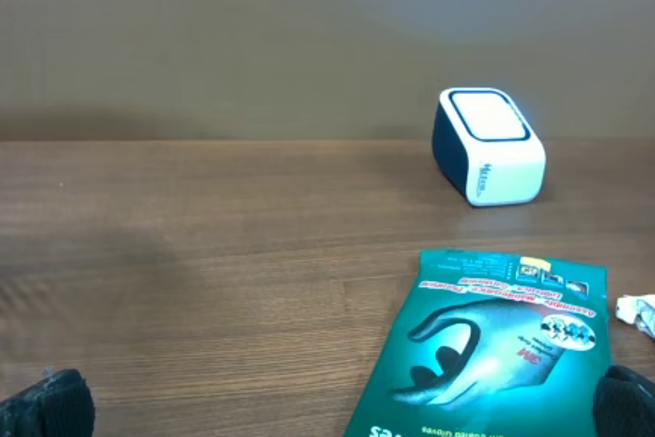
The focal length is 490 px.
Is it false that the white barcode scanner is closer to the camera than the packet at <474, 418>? Yes.
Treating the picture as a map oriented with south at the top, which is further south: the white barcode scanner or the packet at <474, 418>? The white barcode scanner.
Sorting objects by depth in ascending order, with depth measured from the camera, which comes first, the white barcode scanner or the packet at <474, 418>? The packet.
